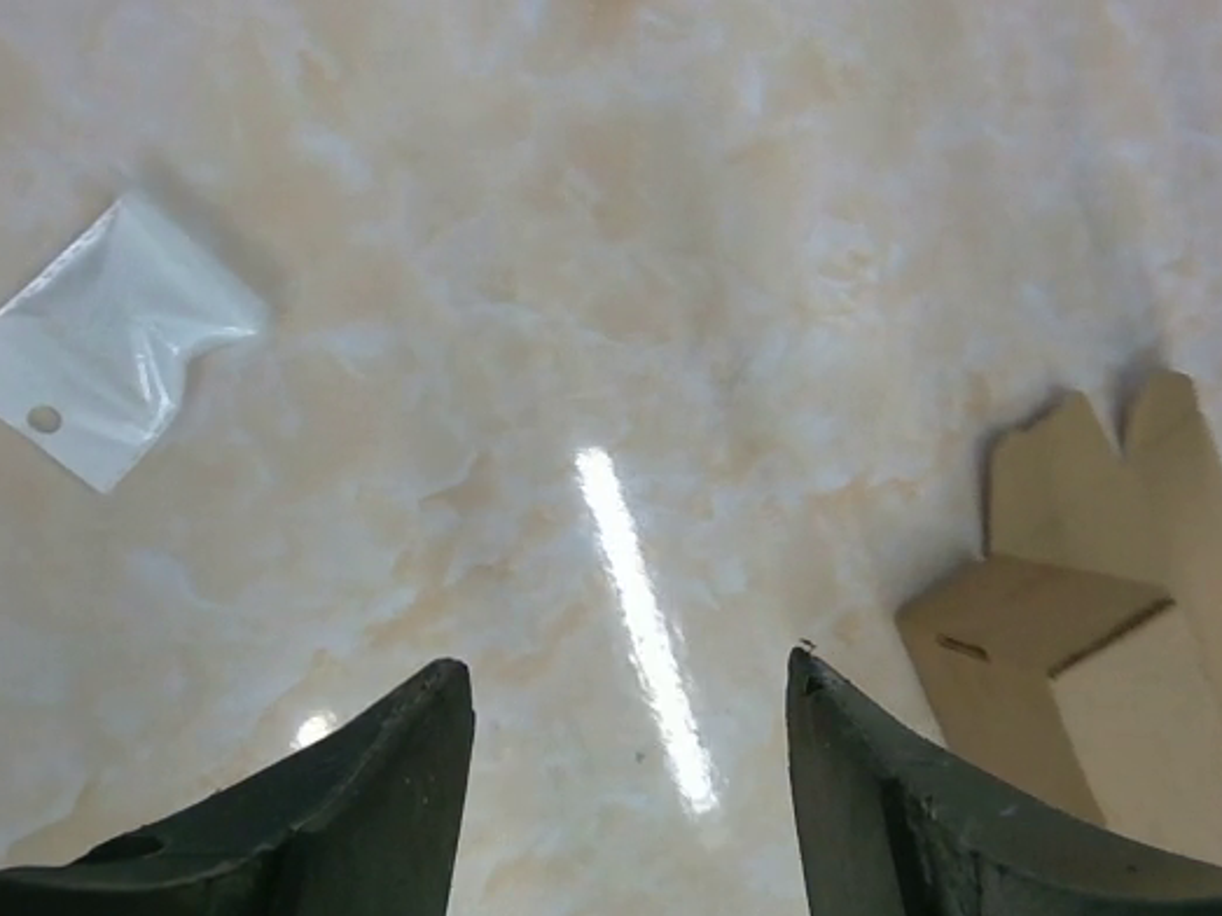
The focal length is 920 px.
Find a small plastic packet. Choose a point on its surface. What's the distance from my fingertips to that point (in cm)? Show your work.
Where the fingertips would meet: pixel (625, 680), depth ≈ 14.9 cm
Small plastic packet: pixel (80, 361), depth ≈ 25.2 cm
Ahead = object depth - fingertip depth = 25.2 - 14.9 = 10.3 cm
Right of the fingertips ≈ -15.1 cm
Down from the fingertips ≈ -7.5 cm
Distance = sqrt(ahead^2 + right^2 + down^2) = sqrt(10.3^2 + (-15.1)^2 + (-7.5)^2) = 19.8 cm
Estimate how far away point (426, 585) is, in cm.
29.1
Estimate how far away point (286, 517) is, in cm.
27.5
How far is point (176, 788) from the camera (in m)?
0.266
